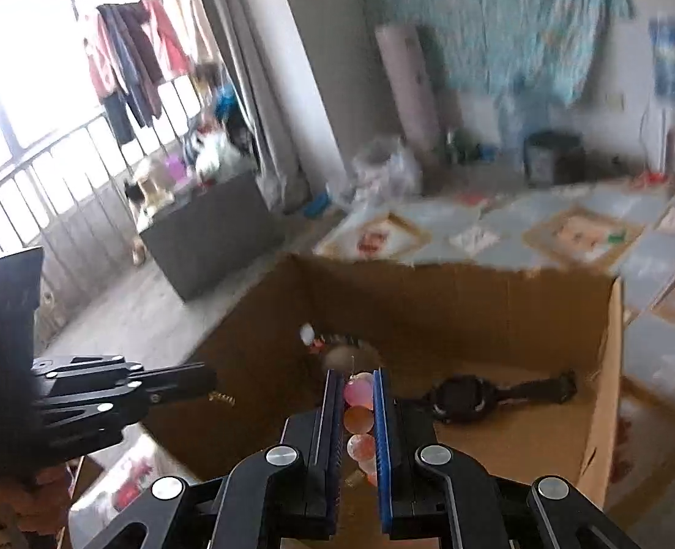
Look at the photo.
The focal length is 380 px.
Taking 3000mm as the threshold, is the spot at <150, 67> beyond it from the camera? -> no
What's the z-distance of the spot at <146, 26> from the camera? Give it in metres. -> 1.675m
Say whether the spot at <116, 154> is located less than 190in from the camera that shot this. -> yes
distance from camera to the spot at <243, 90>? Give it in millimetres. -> 1670mm
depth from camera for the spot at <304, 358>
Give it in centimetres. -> 40.0cm
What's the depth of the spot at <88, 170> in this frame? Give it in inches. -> 81.5in
